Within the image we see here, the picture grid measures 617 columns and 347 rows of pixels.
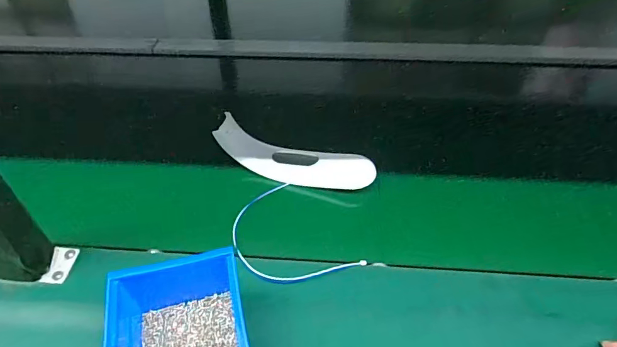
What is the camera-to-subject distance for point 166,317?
1.261 ft

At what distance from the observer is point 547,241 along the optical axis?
812 mm

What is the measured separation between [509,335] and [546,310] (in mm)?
52

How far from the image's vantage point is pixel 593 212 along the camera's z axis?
27.92 inches

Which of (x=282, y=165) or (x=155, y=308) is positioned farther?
(x=282, y=165)

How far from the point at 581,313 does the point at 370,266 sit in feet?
0.655

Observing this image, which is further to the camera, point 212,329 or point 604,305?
point 604,305

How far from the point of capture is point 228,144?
51.0 centimetres

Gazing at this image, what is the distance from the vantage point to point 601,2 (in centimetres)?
170.7

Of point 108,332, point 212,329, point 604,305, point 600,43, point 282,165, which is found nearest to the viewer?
point 108,332

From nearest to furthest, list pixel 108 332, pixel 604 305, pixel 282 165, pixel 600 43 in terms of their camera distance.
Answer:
pixel 108 332 → pixel 604 305 → pixel 282 165 → pixel 600 43

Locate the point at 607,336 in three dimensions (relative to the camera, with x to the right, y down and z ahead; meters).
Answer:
(0.268, 0.146, 0.393)

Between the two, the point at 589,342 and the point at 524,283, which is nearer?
the point at 589,342

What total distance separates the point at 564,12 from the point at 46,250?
2199mm

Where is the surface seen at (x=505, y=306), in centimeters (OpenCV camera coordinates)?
(18.7, 12.7, 41.1)

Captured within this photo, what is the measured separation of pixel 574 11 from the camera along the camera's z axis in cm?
183.6

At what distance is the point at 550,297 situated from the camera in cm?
42.2

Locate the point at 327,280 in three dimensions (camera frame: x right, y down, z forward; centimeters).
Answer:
(1.9, 11.5, 45.1)

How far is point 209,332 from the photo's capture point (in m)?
0.374

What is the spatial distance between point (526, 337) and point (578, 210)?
439mm

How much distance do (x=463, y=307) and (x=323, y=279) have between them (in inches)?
5.49

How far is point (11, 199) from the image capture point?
1.194ft

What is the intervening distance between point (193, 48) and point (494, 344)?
959 mm
